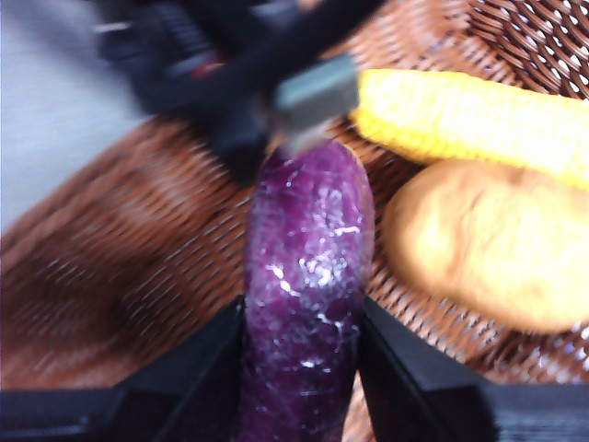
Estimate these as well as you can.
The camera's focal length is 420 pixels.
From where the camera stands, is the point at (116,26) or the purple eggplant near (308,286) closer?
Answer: The purple eggplant near (308,286).
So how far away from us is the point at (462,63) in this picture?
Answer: Approx. 22.1 cm.
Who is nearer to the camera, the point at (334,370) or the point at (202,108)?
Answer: The point at (334,370).
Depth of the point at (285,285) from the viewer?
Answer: Approx. 9.4 cm.
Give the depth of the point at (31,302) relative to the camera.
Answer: Approx. 17.1 cm.
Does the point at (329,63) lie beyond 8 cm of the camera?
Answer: Yes.
